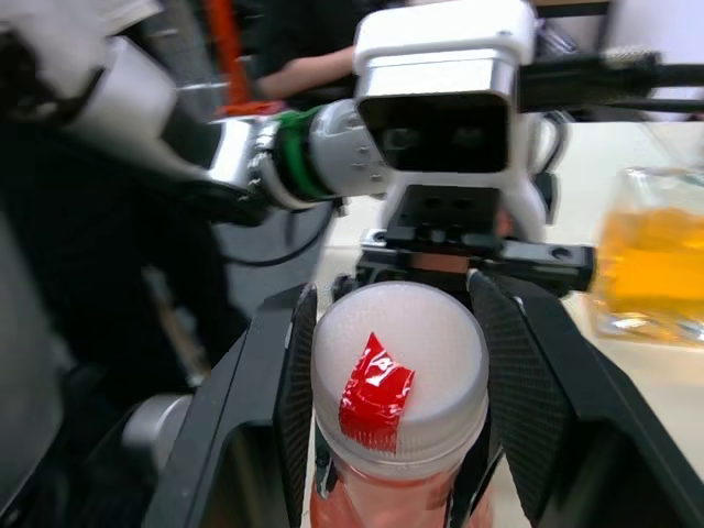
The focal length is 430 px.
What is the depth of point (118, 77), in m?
0.232
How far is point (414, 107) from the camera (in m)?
0.109
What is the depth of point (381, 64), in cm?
10.9
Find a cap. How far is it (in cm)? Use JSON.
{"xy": [396, 374], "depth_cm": 8.5}
